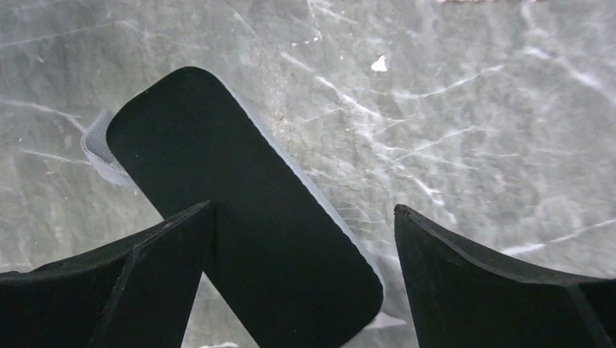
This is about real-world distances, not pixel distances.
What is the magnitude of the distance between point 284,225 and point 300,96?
0.318 ft

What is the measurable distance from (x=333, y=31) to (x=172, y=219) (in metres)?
0.17

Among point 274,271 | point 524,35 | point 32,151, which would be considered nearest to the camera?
point 274,271

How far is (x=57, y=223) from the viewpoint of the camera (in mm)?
206

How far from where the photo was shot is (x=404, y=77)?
22.4 centimetres

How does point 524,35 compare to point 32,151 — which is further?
point 524,35

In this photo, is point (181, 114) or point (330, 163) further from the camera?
point (330, 163)

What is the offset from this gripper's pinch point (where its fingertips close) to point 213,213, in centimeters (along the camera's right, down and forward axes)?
(-4.5, 0.2, 0.9)

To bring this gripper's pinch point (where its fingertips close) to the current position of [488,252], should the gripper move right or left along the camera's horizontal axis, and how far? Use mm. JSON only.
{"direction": "right", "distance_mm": 55}

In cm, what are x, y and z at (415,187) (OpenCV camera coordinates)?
(7.1, 1.0, 21.9)

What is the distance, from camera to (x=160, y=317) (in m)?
0.10

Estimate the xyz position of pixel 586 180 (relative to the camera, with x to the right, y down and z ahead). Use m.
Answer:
(0.198, 0.006, 0.226)

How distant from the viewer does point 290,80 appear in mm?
219

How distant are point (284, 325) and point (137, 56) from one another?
199 millimetres

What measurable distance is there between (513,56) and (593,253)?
0.15 meters

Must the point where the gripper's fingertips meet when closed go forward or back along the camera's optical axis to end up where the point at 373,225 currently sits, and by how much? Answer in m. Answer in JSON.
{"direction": "forward", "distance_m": 0.067}

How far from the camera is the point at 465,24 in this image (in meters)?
0.23

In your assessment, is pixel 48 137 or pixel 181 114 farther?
pixel 48 137

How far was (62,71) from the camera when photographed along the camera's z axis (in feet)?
0.70

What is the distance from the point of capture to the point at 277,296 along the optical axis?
0.541 ft

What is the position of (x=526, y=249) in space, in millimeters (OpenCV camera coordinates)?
(150, 55, 220)

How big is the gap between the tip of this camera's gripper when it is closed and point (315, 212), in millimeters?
20

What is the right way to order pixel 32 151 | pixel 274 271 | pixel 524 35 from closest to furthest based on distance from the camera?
pixel 274 271 → pixel 32 151 → pixel 524 35

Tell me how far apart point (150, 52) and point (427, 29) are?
0.20 metres

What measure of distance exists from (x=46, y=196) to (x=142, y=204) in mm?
62

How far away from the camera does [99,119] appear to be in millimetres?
205

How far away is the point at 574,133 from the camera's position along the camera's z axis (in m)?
0.23
